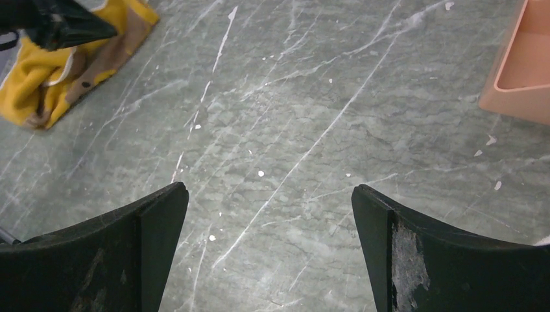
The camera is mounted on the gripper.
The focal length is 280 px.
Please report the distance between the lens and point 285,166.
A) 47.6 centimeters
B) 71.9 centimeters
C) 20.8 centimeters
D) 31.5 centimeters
D)
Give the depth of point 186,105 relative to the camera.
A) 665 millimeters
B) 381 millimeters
B)
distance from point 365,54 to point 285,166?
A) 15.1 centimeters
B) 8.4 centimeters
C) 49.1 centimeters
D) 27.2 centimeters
A)
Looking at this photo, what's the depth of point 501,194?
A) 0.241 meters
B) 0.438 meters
A)
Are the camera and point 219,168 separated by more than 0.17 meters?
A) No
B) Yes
B)
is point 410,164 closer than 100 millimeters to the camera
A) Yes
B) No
B)
